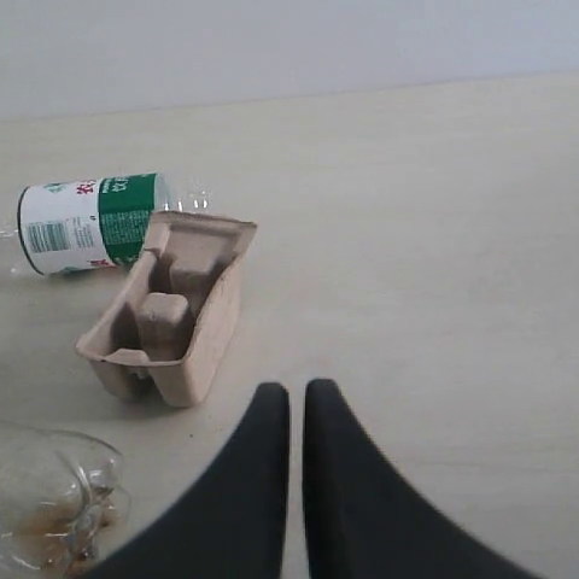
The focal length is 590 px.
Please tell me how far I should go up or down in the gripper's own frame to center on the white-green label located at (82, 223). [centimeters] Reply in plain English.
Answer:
In gripper coordinates, the vertical correction needed to align with the white-green label located at (82, 223) is 4.2 cm down.
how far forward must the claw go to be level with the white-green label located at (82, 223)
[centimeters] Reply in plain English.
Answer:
The white-green label located at (82, 223) lies ahead of the gripper tips, along the gripper axis, by 28.5 cm.
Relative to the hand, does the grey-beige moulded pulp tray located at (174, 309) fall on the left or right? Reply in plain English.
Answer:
To line up with the grey-beige moulded pulp tray located at (174, 309), the gripper must shift left.
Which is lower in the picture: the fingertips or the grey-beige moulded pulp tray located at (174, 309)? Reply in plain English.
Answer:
In the picture, the fingertips appear lower than the grey-beige moulded pulp tray located at (174, 309).
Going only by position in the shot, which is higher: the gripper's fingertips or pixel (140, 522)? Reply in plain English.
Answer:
The gripper's fingertips are higher in the shot.
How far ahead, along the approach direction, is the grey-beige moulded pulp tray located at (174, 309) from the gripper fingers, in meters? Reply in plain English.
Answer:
Along the gripper's pointing direction, the grey-beige moulded pulp tray located at (174, 309) lies ahead of the fingertips by 0.196 m.
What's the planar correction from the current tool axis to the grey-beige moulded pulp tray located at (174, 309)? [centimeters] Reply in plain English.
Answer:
To line the gripper up with the grey-beige moulded pulp tray located at (174, 309) in its own frame, it should move 6.5 cm to the left and 6.5 cm down.
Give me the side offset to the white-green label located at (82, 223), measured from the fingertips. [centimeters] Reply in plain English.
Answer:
For the fingers to line up with the white-green label located at (82, 223), the hand should shift 14.0 cm to the left.
